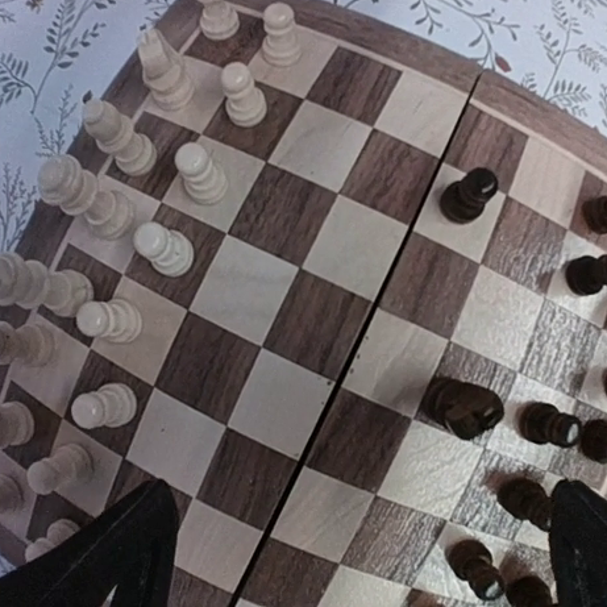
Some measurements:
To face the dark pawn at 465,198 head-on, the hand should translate 34 millimetres right and 51 millimetres up.
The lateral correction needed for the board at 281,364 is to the left.
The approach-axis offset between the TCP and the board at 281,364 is 62 millimetres.
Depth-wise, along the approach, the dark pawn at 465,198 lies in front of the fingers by 80 millimetres.
